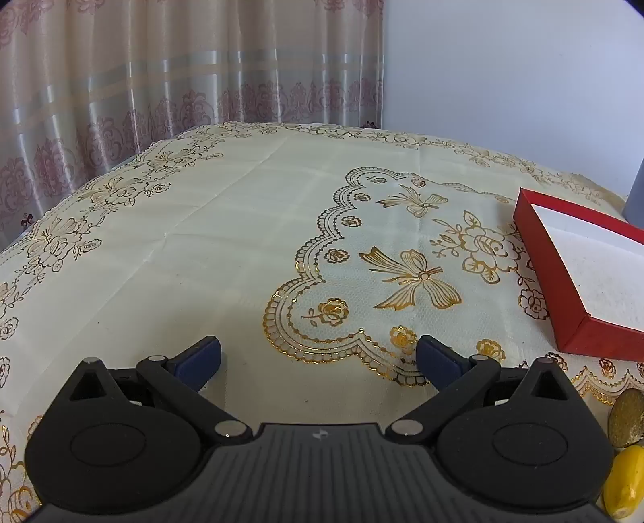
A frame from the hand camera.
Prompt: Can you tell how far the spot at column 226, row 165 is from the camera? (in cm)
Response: around 36.9 cm

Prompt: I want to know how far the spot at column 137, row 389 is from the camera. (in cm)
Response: around 7.9 cm

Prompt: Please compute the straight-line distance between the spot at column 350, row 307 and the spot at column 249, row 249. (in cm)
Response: around 9.2 cm

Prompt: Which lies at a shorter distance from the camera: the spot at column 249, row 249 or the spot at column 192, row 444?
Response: the spot at column 192, row 444

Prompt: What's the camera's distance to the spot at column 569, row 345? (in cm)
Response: around 13.7 cm

